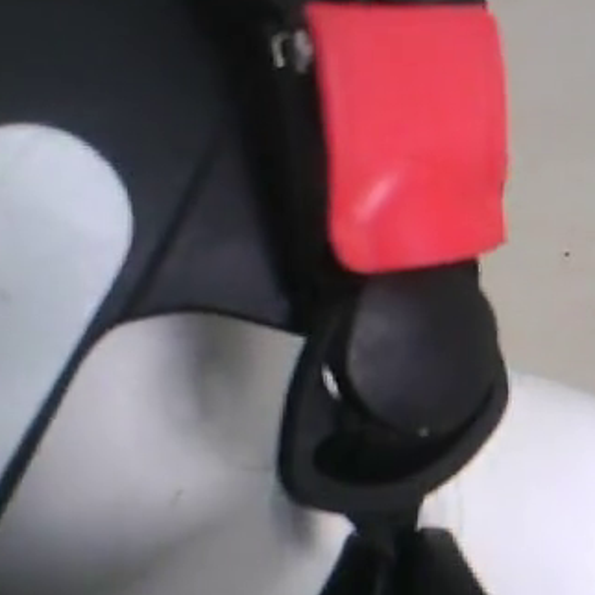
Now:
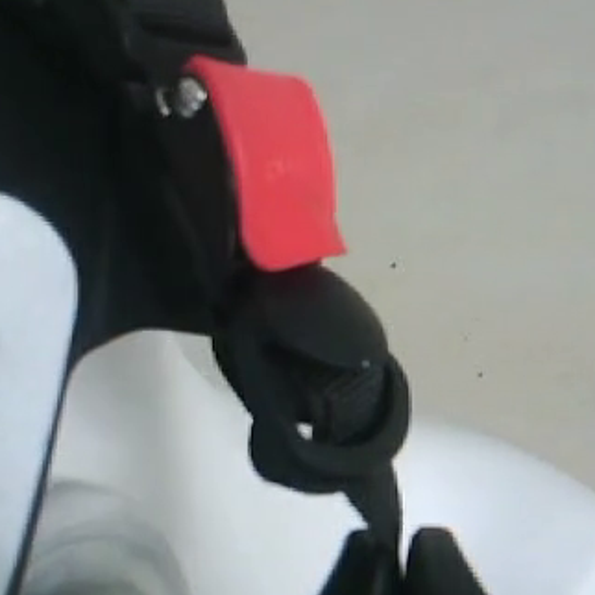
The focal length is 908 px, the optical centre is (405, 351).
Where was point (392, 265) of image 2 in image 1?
[565, 253]
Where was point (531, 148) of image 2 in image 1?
out of view
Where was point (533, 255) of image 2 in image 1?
out of view
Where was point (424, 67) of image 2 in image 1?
out of view
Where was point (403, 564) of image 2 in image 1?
on the gripper
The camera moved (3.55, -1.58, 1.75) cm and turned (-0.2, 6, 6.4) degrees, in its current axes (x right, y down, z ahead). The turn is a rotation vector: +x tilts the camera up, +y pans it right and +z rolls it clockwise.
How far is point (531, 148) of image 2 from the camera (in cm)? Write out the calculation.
Same point in image 1: out of view, so can't triangulate
Depth by eye ≈ 44.1 cm
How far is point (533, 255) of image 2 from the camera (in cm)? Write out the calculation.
Same point in image 1: out of view, so can't triangulate
Depth by eye ≈ 41.9 cm
